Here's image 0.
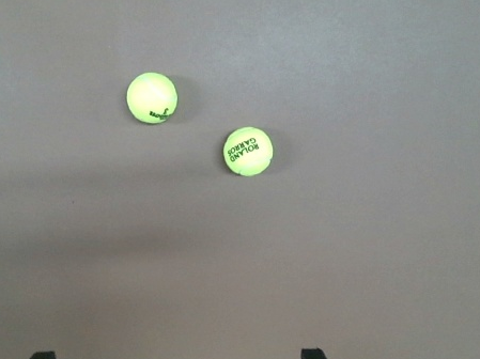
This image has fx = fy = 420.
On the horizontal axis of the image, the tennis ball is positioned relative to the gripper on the left.
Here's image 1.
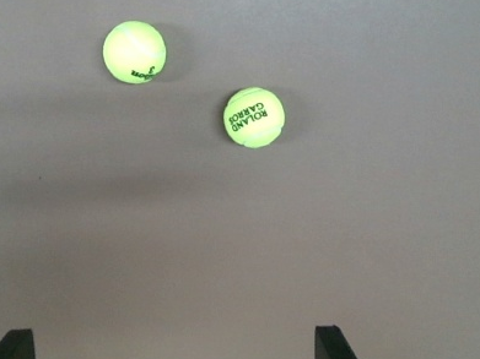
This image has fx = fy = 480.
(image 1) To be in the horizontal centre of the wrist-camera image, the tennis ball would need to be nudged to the right.
